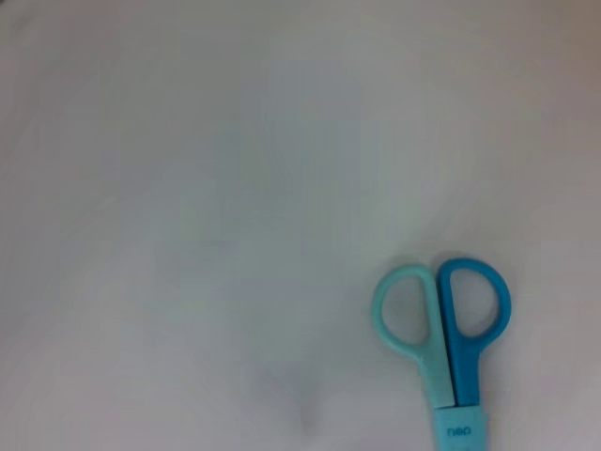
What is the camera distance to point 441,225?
0.23 meters

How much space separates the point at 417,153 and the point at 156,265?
0.12 metres

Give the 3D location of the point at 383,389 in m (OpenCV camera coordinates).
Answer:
(0.030, 0.063, 0.222)

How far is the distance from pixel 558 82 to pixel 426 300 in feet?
0.34

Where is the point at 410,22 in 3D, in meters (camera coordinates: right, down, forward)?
(0.044, -0.087, 0.242)

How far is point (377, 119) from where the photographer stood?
9.34 inches

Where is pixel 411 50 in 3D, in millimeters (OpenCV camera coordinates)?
(44, -74, 240)

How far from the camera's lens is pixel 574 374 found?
0.22 metres

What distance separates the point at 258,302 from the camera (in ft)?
0.76

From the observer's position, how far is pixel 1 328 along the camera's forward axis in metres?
0.24

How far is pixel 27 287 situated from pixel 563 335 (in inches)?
8.50

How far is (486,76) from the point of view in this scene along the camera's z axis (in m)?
0.24

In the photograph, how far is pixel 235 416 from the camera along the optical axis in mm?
225

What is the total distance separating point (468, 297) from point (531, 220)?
0.04m

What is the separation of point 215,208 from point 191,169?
20 mm

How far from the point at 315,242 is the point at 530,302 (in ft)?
0.28

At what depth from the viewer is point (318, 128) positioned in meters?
0.24

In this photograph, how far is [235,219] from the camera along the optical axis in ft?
0.78
